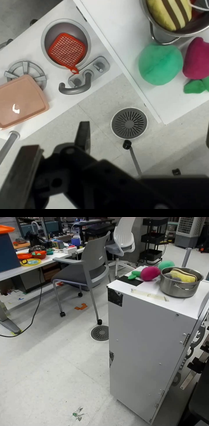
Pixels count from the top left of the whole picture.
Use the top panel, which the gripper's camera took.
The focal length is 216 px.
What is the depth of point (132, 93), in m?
1.286
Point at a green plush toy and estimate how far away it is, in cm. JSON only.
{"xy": [161, 64], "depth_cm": 31.5}
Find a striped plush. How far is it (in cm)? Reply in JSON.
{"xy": [169, 13], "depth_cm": 29.1}
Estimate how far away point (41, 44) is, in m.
0.706
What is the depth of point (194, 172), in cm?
157.9
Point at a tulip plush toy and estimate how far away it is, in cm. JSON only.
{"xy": [201, 59], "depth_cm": 33.0}
